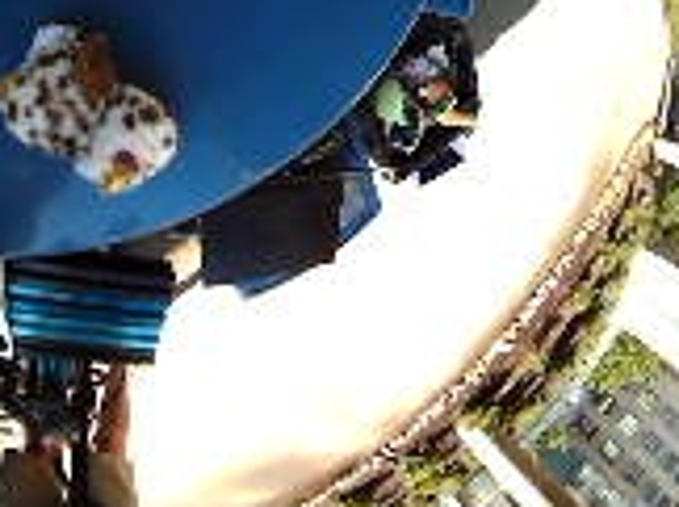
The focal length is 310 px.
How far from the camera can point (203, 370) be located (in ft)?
5.41

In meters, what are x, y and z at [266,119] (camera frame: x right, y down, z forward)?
(-0.074, -0.140, 0.309)

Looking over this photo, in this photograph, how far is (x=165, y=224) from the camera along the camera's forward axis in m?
0.31

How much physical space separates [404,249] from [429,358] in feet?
5.39

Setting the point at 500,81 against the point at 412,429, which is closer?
the point at 500,81

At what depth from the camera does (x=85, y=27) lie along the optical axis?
0.537 ft

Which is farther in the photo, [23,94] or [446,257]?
[446,257]

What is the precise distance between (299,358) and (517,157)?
2.13 m

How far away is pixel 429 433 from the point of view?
443.8cm

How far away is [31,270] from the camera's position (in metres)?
0.28

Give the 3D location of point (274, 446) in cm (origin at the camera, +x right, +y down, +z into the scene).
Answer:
(-46.2, 169.4, 258.9)

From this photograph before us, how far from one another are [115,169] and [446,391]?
465.9cm

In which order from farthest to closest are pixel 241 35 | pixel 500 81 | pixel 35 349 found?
pixel 500 81, pixel 35 349, pixel 241 35

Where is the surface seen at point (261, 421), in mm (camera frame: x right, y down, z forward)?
(-503, 1261, 2245)

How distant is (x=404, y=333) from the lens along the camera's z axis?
2572mm

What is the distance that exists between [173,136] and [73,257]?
24.4 cm

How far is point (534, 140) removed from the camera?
2.37 m

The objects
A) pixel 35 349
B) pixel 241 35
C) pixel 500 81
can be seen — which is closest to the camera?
pixel 241 35

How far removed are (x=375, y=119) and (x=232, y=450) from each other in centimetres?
260.4

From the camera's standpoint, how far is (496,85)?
5.873 feet

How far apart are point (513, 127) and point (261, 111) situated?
7.731ft

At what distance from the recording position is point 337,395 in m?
2.57

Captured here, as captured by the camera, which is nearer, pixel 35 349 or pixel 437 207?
pixel 35 349
